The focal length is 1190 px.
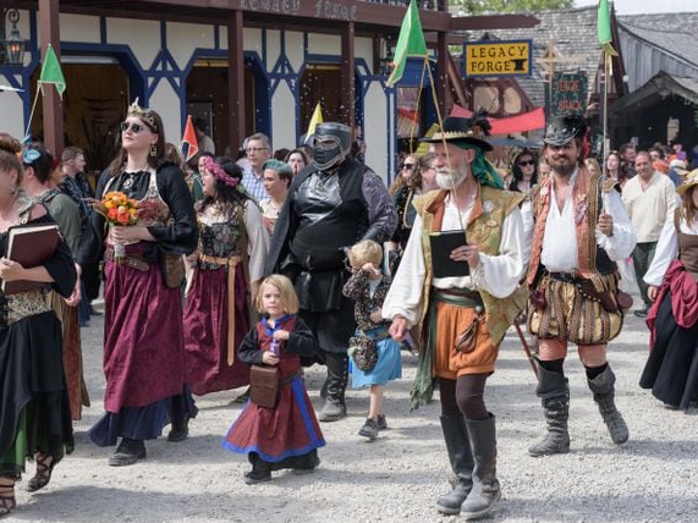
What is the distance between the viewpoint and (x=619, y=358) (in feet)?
32.8

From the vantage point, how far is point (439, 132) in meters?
5.72

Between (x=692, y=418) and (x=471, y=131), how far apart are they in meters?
3.09

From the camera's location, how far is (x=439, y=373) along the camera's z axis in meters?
5.68

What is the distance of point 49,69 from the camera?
10.7m

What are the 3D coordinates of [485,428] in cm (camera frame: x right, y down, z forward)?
(64, 78, 556)

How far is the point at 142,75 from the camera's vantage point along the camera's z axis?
57.4 feet

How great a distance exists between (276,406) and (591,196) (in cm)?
206

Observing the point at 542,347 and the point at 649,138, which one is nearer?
the point at 542,347

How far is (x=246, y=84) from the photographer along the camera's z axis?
71.5ft

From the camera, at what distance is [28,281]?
5670 millimetres

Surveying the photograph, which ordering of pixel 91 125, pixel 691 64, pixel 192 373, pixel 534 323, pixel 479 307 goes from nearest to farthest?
pixel 479 307 → pixel 534 323 → pixel 192 373 → pixel 91 125 → pixel 691 64

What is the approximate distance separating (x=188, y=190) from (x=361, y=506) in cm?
208

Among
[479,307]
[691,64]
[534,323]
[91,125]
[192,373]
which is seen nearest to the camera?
[479,307]

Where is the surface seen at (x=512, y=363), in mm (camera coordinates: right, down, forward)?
(1354, 843, 9870)

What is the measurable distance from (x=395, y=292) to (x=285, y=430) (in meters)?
1.09

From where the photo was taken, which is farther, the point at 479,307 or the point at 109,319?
the point at 109,319

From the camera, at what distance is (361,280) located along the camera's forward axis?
24.3ft

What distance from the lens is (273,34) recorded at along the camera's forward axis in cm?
2067

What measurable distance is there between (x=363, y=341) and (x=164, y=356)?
4.06 ft

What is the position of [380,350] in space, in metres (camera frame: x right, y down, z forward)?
(0.20, 0.55, 7.45)

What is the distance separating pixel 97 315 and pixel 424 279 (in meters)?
7.60

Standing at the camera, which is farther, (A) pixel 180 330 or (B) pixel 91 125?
(B) pixel 91 125
